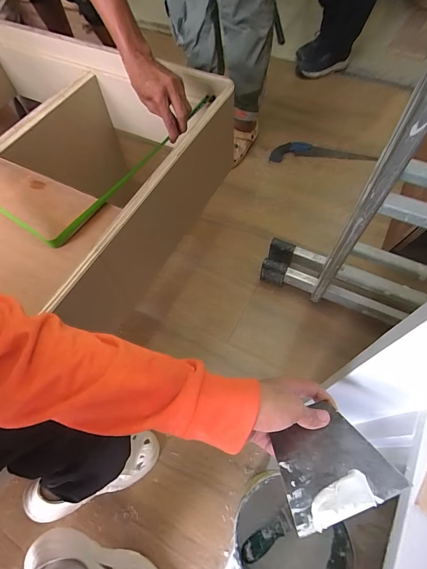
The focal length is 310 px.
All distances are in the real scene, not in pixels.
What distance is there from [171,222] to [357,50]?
139.7 centimetres

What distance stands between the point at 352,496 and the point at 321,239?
0.789 metres

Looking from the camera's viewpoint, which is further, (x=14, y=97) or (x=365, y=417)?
(x=14, y=97)

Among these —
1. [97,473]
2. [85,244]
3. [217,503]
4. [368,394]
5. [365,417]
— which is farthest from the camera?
[217,503]

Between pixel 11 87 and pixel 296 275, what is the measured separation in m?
1.056

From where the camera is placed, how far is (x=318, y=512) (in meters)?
0.240

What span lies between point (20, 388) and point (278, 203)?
94.2 centimetres

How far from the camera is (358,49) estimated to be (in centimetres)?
138.9

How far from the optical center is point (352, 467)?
275mm

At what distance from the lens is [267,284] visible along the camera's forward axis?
0.905m

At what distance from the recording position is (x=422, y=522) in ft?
0.895

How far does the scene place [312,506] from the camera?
0.805ft

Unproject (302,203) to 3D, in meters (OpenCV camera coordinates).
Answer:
(0.294, -0.267, 1.024)

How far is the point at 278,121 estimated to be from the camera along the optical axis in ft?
3.919

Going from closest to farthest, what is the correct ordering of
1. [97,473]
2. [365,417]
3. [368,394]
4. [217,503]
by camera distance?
[368,394] → [365,417] → [97,473] → [217,503]

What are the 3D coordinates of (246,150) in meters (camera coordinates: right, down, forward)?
(0.122, -0.497, 1.147)

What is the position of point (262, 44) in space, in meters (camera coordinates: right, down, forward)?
(0.140, -0.691, 0.892)

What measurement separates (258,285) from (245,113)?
23.71 inches

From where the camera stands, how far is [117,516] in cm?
67.2

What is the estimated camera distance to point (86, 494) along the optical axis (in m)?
0.571

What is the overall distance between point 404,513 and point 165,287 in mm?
737
